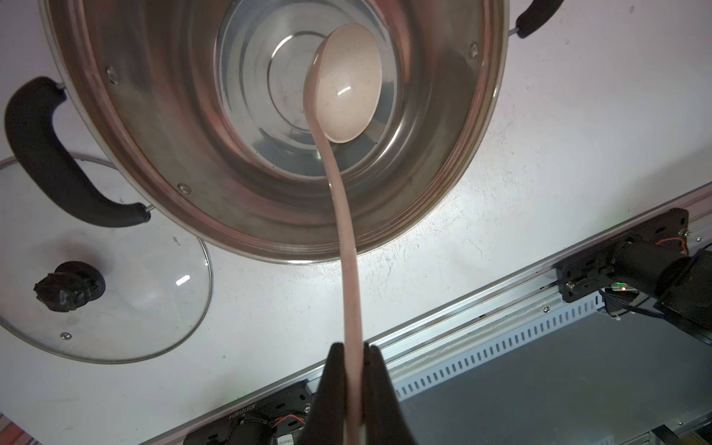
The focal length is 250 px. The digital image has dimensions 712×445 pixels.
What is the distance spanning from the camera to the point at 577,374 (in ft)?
1.47

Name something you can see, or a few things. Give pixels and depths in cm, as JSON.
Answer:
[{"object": "spoon", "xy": [349, 89], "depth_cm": 22.0}, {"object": "pot", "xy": [154, 147], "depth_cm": 17.5}]

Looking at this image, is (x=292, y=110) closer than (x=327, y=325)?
Yes

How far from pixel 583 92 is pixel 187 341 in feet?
1.91

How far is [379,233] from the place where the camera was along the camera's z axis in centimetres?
20.3

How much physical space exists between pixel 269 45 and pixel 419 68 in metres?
0.15

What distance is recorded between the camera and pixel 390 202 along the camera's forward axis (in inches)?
8.96

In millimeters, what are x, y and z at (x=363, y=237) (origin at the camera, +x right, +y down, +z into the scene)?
(5, 14, 204)

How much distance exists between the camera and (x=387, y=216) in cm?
21.6

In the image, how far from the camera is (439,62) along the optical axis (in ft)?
0.73

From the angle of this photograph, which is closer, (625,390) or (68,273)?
(68,273)

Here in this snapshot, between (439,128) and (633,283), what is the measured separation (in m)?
0.36

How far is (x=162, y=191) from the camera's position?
168 millimetres

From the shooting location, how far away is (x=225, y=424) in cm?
37.2

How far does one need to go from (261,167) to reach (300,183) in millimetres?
44

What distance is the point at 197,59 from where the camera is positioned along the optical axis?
0.21m

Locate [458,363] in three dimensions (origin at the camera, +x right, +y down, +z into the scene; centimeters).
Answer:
(16.2, 21.7, 40.2)
